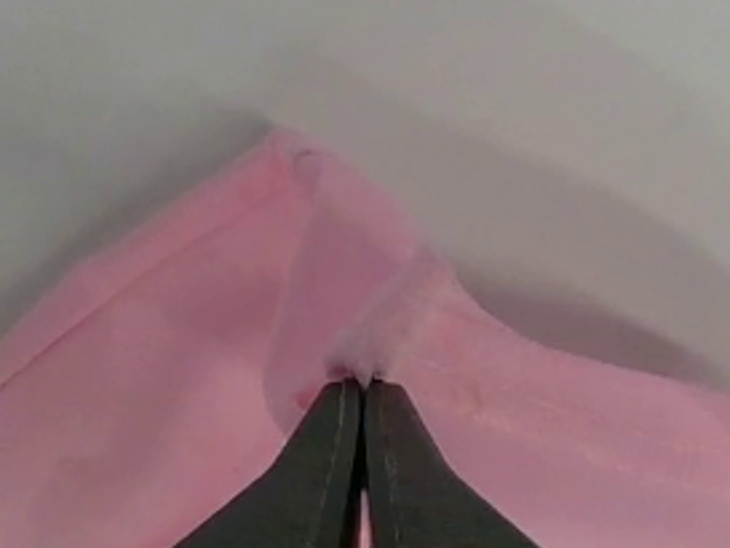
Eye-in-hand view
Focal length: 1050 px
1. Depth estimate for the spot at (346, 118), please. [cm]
26.1
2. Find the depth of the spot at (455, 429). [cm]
25.5
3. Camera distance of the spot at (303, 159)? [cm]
25.3
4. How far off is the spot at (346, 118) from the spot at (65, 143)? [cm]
6.8
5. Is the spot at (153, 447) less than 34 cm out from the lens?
Yes.
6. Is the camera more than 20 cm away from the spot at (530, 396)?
Yes.
